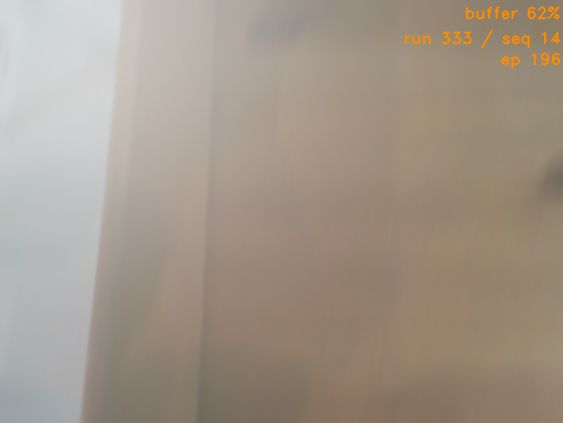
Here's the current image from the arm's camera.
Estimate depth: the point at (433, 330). 24.4 cm
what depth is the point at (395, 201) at 25.6 cm
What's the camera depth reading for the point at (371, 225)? 25.5 cm
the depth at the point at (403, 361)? 24.2 cm
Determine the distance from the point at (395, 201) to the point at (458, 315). 6.0 cm
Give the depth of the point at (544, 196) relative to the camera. 25.3 cm
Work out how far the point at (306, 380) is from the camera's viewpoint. 24.3 cm
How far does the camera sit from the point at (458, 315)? 24.5 cm
